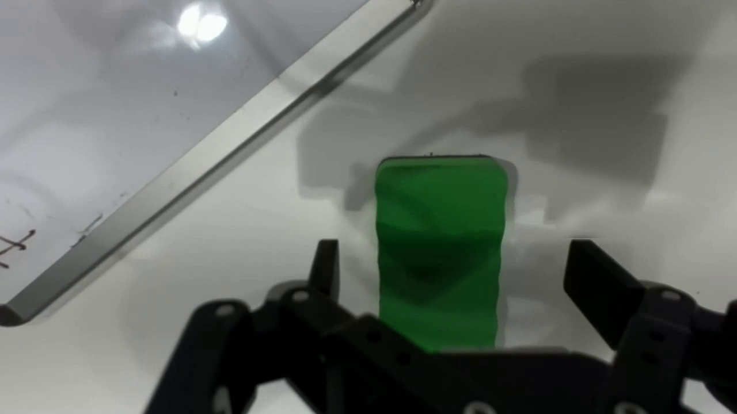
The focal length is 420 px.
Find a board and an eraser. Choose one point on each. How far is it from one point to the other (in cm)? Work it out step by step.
Board: at (114, 126), depth: about 18.8 cm
Eraser: at (441, 201), depth: about 17.5 cm
Offset across the image: about 14.7 cm
Depth offset = 18.8 - 17.5 = 1.3 cm
Distance = sqrt(offset across the image^2 + depth offset^2) = sqrt(14.7^2 + 1.3^2) = 14.8 cm
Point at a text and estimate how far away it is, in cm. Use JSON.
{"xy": [16, 241], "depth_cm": 20.8}
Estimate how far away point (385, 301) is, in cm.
18.8
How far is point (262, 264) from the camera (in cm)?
21.4
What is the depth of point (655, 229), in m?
0.195
